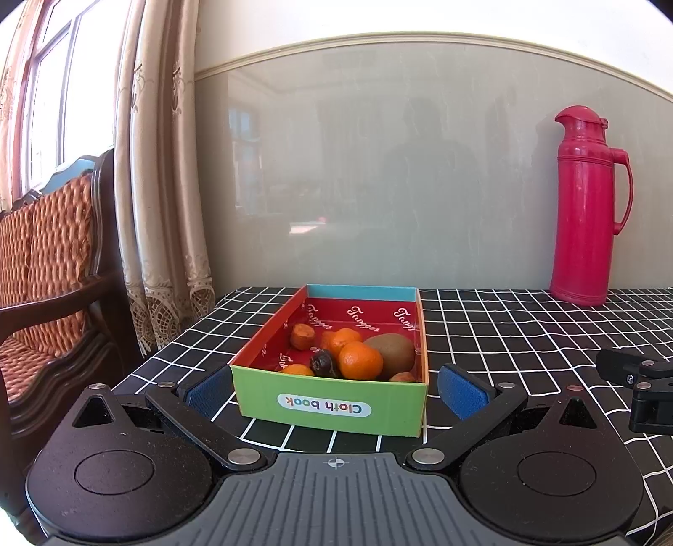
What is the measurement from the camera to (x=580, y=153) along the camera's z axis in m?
0.402

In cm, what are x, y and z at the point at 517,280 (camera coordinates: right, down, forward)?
(39.0, -2.1, 59.8)

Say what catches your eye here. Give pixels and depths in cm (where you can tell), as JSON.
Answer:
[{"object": "colourful cardboard box", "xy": [332, 410], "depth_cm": 24.4}, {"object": "black checked tablecloth", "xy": [504, 332], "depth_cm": 41.2}, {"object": "dark date", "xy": [322, 363], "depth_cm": 28.6}, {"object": "brown kiwi", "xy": [395, 349], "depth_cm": 31.0}, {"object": "wooden chair", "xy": [42, 269]}]

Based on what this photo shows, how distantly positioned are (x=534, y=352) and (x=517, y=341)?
0.036 metres

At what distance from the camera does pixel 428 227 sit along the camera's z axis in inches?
24.12

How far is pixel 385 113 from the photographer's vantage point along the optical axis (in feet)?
1.835

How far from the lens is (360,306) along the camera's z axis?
1.522 feet

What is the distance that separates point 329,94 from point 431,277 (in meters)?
0.445

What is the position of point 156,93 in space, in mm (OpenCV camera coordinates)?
(-392, -428, 500)

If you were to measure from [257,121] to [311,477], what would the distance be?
0.717 metres

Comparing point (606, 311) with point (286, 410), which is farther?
point (606, 311)

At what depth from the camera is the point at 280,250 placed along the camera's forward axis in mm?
693

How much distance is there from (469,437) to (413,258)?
0.594 meters

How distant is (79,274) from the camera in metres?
0.594

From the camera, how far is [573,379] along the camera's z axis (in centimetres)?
27.8

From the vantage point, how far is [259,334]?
319mm

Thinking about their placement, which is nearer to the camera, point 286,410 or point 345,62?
point 286,410

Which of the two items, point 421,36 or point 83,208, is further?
point 83,208
